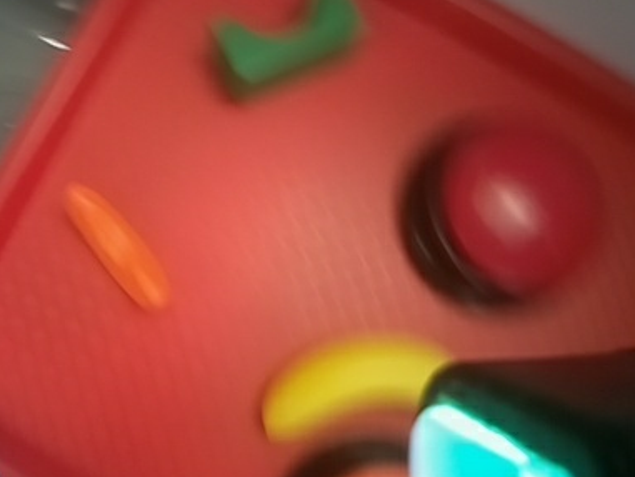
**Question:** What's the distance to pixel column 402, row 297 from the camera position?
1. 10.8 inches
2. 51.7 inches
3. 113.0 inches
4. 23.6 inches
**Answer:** 1. 10.8 inches

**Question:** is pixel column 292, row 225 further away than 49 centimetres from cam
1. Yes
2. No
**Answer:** 2. No

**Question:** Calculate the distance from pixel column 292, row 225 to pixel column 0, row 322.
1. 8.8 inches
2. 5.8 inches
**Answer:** 2. 5.8 inches

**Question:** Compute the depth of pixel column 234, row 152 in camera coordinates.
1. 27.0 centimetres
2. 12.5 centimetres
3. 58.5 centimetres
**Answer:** 1. 27.0 centimetres

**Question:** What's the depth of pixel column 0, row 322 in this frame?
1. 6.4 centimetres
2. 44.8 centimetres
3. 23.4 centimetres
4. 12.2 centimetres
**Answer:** 3. 23.4 centimetres

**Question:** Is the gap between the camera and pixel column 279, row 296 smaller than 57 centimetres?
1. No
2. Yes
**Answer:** 2. Yes

